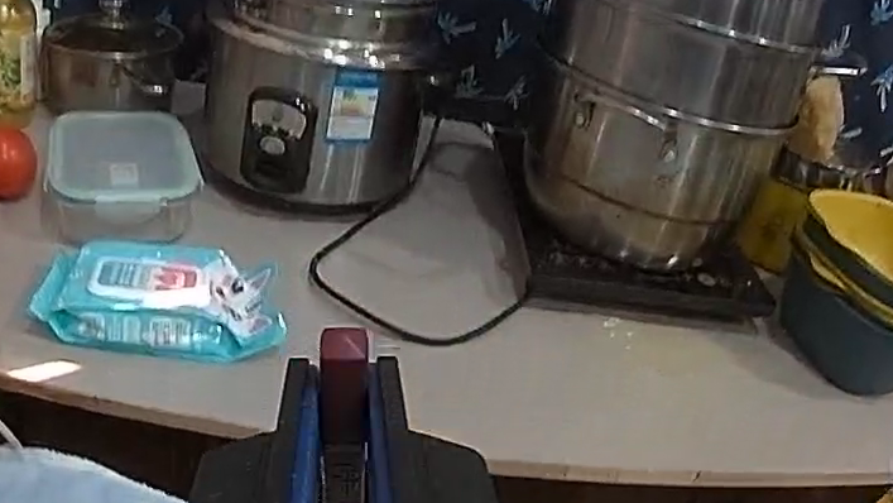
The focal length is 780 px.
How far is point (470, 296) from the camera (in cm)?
73.5
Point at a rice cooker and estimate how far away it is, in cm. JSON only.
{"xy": [322, 78], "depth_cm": 74.4}
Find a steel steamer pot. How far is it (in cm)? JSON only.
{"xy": [676, 91], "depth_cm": 64.7}
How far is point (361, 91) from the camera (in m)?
0.76
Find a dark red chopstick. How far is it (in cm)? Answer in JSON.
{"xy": [344, 496], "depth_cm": 11.6}
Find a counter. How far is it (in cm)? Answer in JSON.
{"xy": [594, 369], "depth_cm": 65.5}
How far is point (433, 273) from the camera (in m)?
0.76
